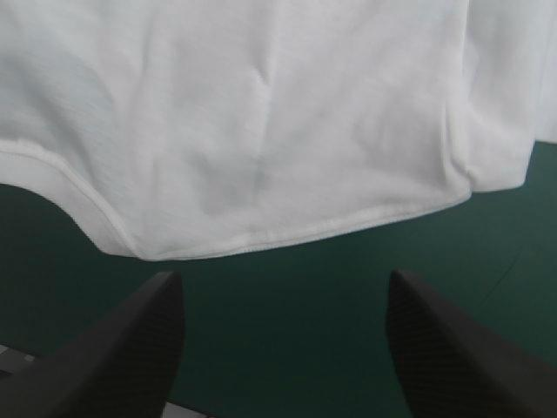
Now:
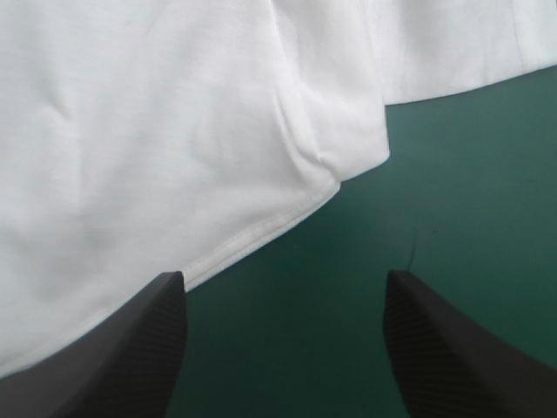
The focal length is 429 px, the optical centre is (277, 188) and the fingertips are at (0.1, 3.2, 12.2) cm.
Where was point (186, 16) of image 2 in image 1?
[387, 24]
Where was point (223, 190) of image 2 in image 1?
[371, 171]
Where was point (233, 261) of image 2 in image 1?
[361, 229]
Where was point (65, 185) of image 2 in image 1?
[252, 134]
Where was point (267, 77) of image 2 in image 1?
[441, 93]
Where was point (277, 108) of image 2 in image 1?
[443, 120]
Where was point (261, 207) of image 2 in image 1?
[399, 194]
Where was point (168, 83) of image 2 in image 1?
[354, 75]
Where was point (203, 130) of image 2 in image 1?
[370, 119]
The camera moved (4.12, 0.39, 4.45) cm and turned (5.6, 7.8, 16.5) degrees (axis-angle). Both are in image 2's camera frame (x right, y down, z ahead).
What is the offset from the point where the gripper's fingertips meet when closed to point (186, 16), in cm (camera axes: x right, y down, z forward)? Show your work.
In image 1: (387, 24)
Lens distortion: small
With the camera's turn undone = (387, 24) rotated by (-5.6, -7.8, -16.5) degrees = (282, 58)
Parallax in x = 282 - 186 = 96 px
Pixels from centre = 282 - 277 = 5 px
Depth = (focal length × move right - pixels from centre × move ahead) / parallax = (429 × 4.12 - 5 × 4.45) / 96 = (1767.48 - 22.25) / 96 = 1745.23 / 96 = 18.2 cm
Right of the camera = (x - centre x) × depth / focal length = (186 - 277) × 18.2 / 429 = -3.9 cm
Down from the camera = (y - centre y) × depth / focal length = (16 - 188) × 18.2 / 429 = -7.3 cm
From the fingertips = (right, down, depth) - fingertips = (-3.9, -7.3, 18.2) - (0.1, 3.2, 12.2) = (-4.0, -10.5, 6.0) cm
Would closing now pinch that exact spot? no
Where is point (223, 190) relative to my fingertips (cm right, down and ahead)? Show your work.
In image 1: (371, 171)
Lens distortion: small
With the camera's turn undone = (371, 171) rotated by (-5.6, -7.8, -16.5) degrees = (309, 195)
Parallax in x = 309 - 223 = 86 px
Pixels from centre = 309 - 277 = 32 px
Depth = (focal length × move right - pixels from centre × move ahead) / parallax = (429 × 4.12 - 32 × 4.45) / 86 = (1767.48 - 142.4) / 86 = 1625.08 / 86 = 18.9 cm
Right of the camera = (x - centre x) × depth / focal length = (223 - 277) × 18.9 / 429 = -2.4 cm
Down from the camera = (y - centre y) × depth / focal length = (190 - 188) × 18.9 / 429 = 0.1 cm
From the fingertips = (right, down, depth) - fingertips = (-2.4, 0.1, 18.9) - (0.1, 3.2, 12.2) = (-2.5, -3.1, 6.7) cm
Would closing now pinch that exact spot? no
